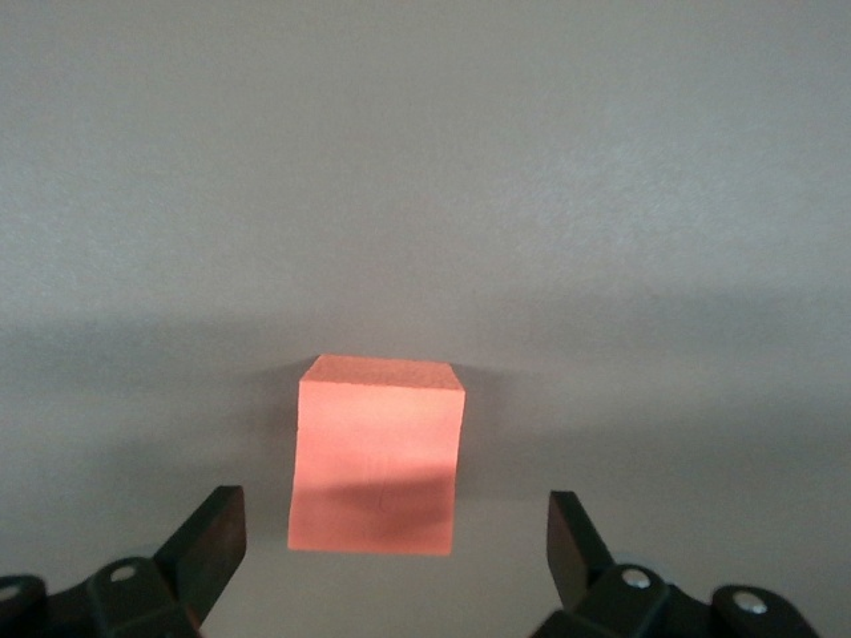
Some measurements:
From the hand camera's perspective, the orange block is offset from the gripper centerline by 2.8 cm up.
Measured left/right from the fingertips, the orange block sits 0.7 cm to the left.
The along-axis distance from the fingertips to the orange block works out to 1.6 cm.
